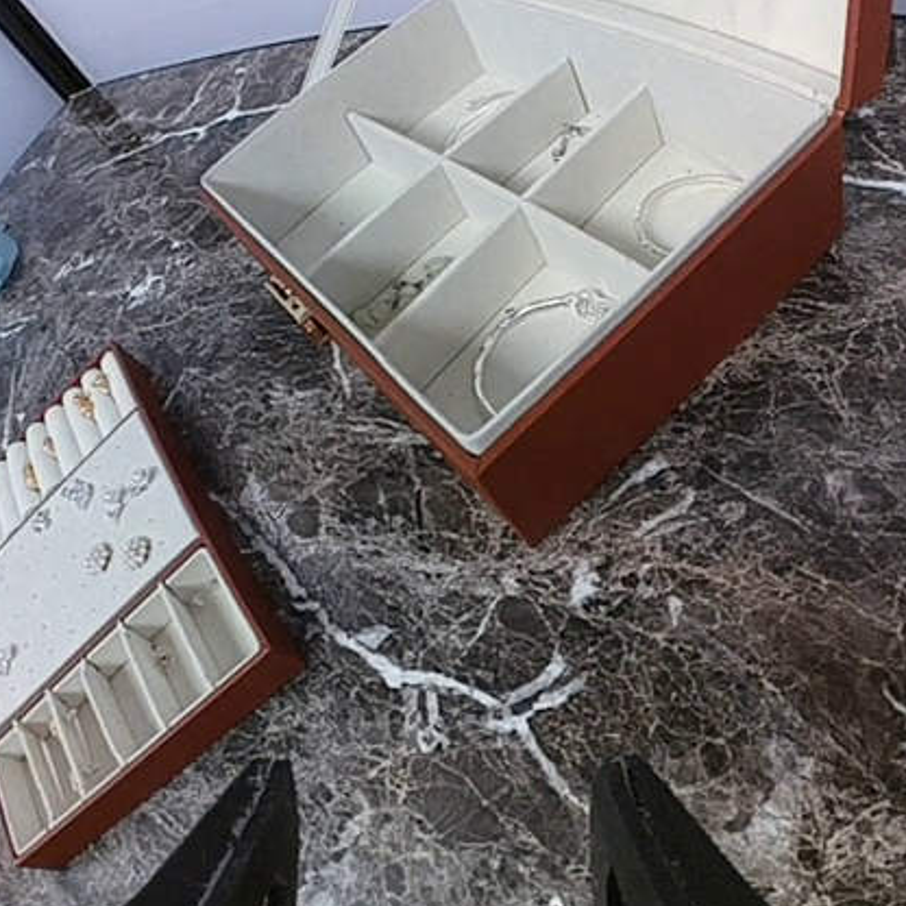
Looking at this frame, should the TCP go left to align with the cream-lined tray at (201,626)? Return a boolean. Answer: True
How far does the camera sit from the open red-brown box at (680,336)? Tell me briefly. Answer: It's 8.8 inches away.
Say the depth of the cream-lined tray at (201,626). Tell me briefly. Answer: It's 10.5 inches away.
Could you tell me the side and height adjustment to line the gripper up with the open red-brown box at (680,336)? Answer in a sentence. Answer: Move the gripper 2.9 inches to the right and 0.5 inches up.
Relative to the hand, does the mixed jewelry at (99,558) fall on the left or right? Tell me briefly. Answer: left
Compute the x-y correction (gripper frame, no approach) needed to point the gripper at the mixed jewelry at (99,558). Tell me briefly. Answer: Move 5.7 inches to the left and 3.6 inches down.
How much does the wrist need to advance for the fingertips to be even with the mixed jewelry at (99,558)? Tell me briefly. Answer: Still 6.8 inches.
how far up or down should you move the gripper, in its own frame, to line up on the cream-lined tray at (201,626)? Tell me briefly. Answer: Move the gripper 4.0 inches down.
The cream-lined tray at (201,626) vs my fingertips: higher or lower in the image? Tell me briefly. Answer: In the image, the cream-lined tray at (201,626) appears higher than the fingertips.
